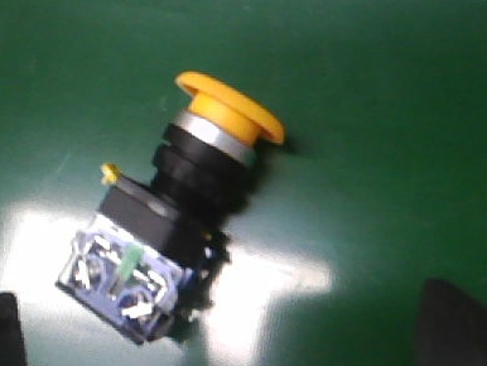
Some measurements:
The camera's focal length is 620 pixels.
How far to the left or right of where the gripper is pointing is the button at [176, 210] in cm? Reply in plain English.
Measured sideways from the fingers, the position of the button at [176, 210] is 1.5 cm left.
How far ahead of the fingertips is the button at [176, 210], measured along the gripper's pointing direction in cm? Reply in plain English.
Along the tool axis, the button at [176, 210] sits beyond the tool tip by 6.4 cm.
